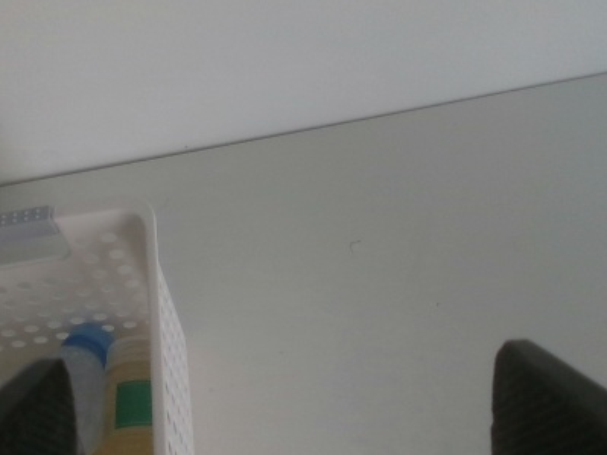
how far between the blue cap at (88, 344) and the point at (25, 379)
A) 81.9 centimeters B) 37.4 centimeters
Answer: B)
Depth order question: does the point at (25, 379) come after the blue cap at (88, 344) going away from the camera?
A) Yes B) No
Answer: B)
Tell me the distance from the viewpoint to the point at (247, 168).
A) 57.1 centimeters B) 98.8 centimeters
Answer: A)
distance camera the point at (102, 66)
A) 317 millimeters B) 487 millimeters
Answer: B)
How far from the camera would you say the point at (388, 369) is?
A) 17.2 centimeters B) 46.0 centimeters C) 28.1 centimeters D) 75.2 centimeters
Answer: B)
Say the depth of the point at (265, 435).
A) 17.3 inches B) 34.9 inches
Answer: A)
